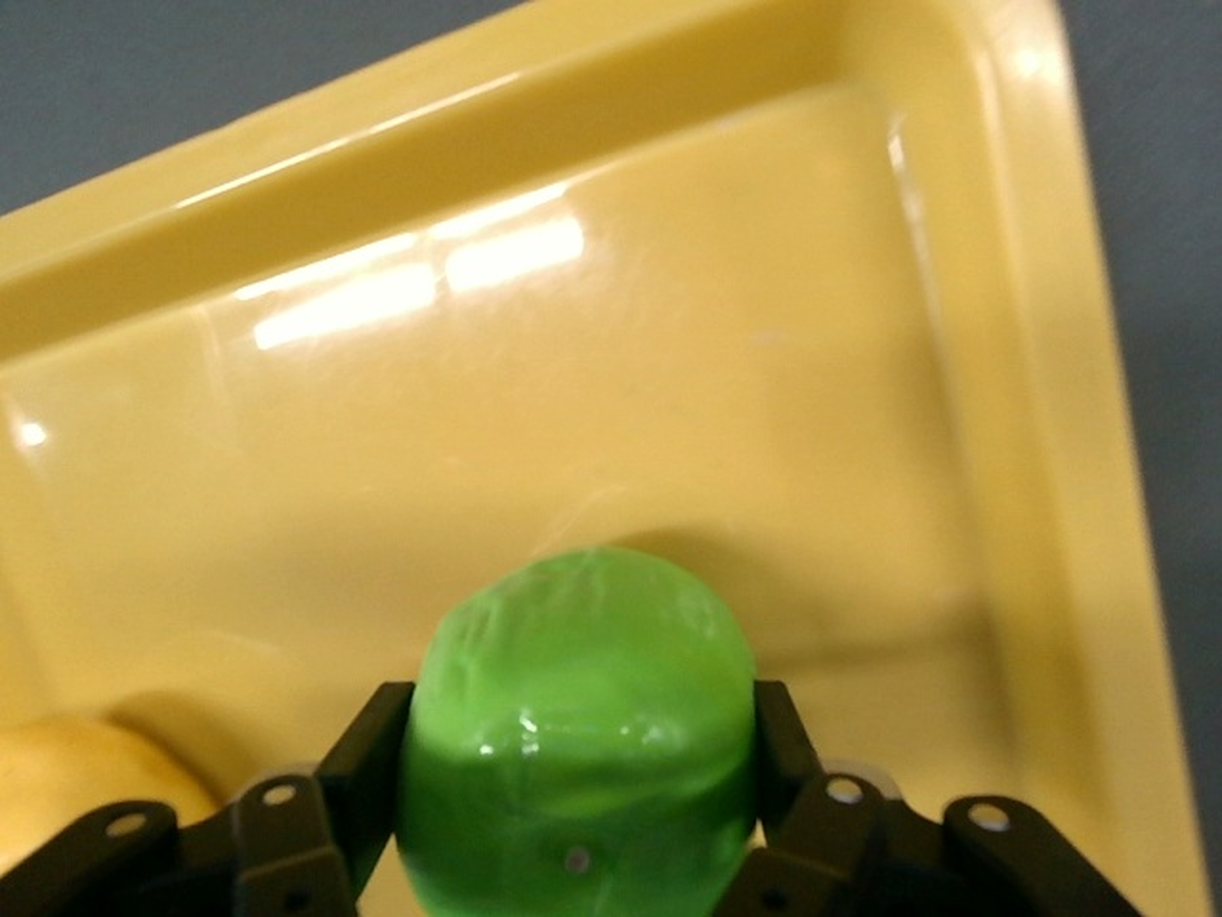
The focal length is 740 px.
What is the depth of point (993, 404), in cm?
14.5
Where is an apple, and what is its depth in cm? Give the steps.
Position in the image: (579, 717)
Opposite edges: (405, 732), (755, 732)
Apparent span = 755 - 405 = 350 px
Physical span ≈ 6.1 cm
Depth = focal length * physical span / apparent span = 740 * 6.1 / 350 = 12.9 cm
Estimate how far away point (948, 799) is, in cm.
17.1
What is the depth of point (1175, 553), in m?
0.153
